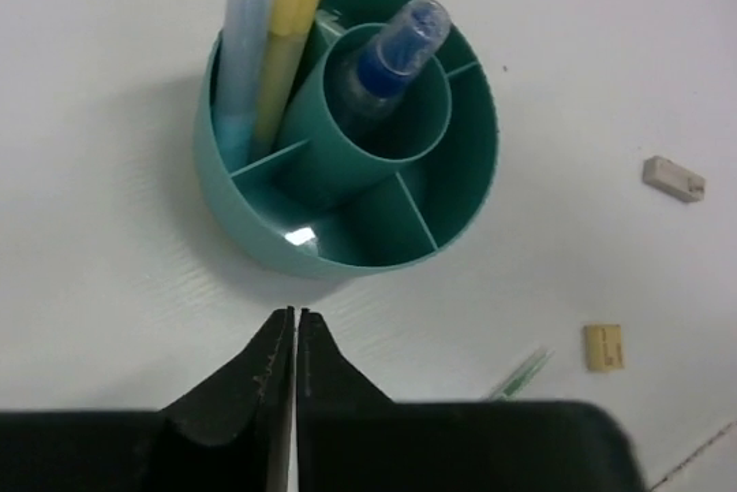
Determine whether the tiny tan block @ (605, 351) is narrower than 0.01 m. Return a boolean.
False
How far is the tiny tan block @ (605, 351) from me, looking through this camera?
The range from the camera to the tiny tan block @ (605, 351) is 0.382 m.
